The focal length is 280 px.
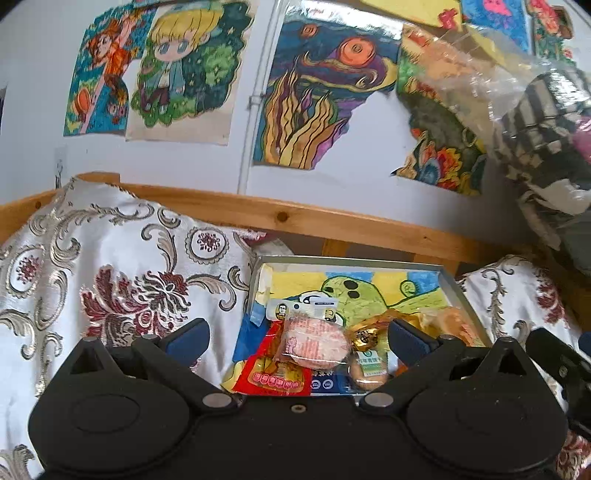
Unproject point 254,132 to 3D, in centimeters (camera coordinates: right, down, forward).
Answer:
(-9.0, -24.6, 51.5)

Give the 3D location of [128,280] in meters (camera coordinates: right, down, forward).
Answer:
(-0.200, 0.030, 0.279)

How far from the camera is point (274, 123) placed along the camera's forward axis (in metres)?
0.508

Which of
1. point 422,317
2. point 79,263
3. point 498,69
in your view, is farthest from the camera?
point 498,69

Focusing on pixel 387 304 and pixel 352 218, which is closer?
pixel 387 304

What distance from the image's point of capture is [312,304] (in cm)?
41.2

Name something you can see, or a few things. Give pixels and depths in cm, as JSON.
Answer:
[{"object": "shallow grey tray", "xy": [458, 291], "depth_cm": 43.0}, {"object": "gold-wrapped sweet", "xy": [365, 338], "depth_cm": 33.4}, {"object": "green-labelled bun", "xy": [371, 367], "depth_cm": 29.7}, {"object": "wooden rail", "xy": [295, 218], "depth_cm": 50.6}, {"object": "pink round pack", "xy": [317, 343], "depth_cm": 30.1}, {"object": "red packet", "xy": [277, 373], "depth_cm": 28.8}]

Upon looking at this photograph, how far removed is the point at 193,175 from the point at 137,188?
0.124 meters

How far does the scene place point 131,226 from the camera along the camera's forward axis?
0.321 metres

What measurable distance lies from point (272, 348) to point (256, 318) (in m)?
0.065

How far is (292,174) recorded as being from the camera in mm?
546

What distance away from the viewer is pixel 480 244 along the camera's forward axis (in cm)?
51.9

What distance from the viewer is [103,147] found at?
0.510m

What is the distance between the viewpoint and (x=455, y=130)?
1.641 feet

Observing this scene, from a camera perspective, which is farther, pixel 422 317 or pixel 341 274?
pixel 341 274

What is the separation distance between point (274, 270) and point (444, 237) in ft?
1.153

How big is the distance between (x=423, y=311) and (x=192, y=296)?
33.4cm

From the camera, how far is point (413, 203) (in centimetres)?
56.2
